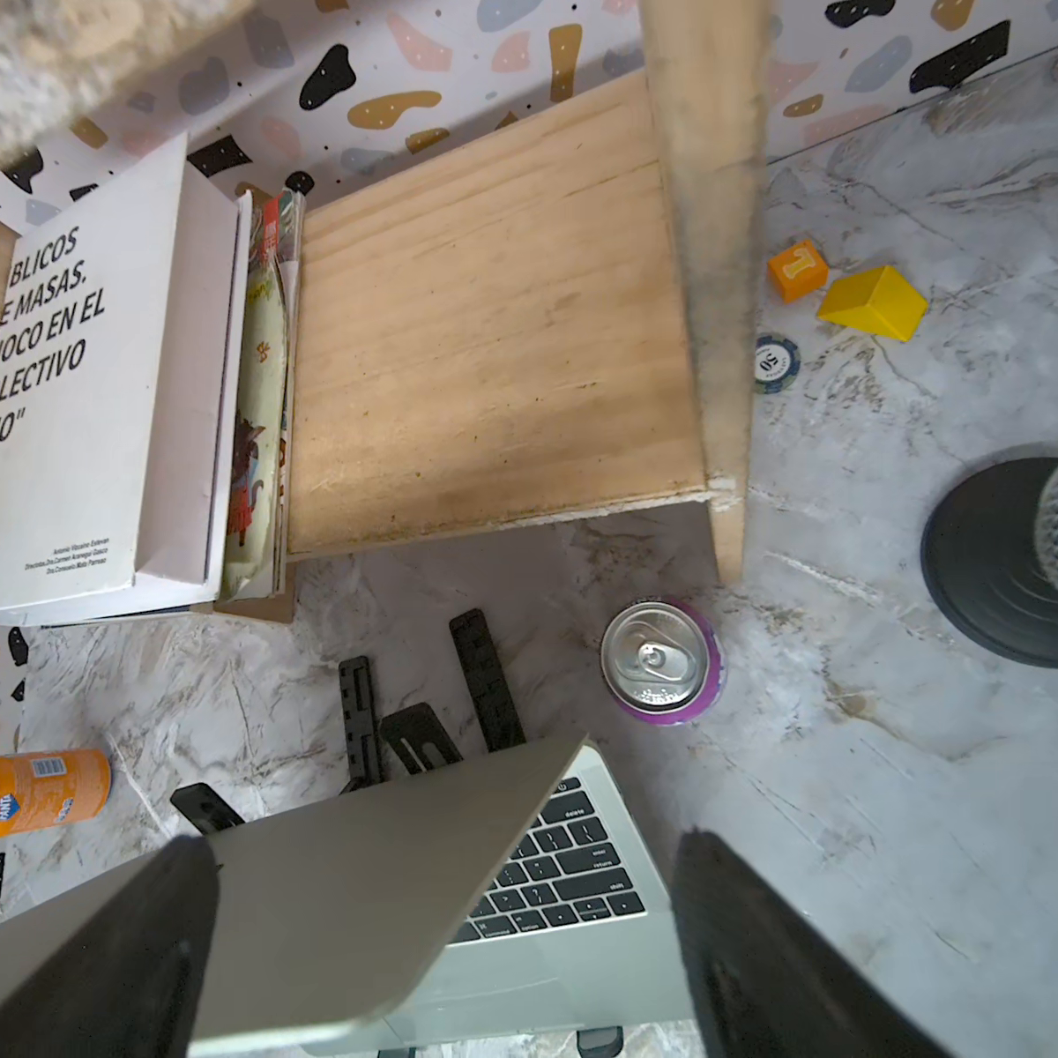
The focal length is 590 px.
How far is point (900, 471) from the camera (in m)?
0.383
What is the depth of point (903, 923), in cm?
33.4
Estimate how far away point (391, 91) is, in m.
0.410
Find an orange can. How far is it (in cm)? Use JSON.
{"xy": [27, 791], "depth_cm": 53.8}
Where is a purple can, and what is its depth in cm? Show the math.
Location: (662, 663)
Edge pixels: (609, 688), (714, 635)
Span in pixels = √((714 − 609)² + (688 − 635)²) = 118 px
Physical span ≈ 5.9 cm
Depth = focal length × physical span / span in pixels = 590 × 5.9 / 118 = 29.5 cm
